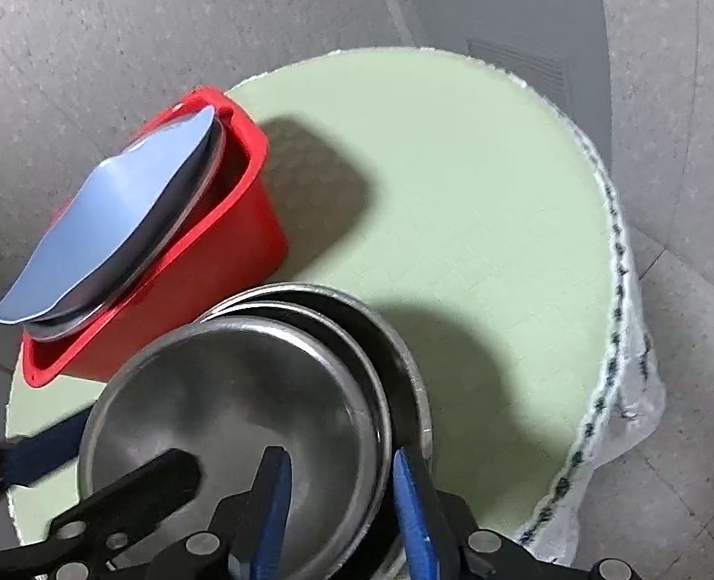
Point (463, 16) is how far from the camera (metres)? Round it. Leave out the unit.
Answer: 1.27
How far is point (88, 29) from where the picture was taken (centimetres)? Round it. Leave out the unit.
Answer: 96
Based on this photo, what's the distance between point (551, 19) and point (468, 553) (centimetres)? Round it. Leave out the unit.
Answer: 131
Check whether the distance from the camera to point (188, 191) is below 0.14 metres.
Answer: no
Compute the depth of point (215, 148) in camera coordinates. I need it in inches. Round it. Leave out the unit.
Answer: 10
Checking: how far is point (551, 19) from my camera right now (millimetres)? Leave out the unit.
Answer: 967
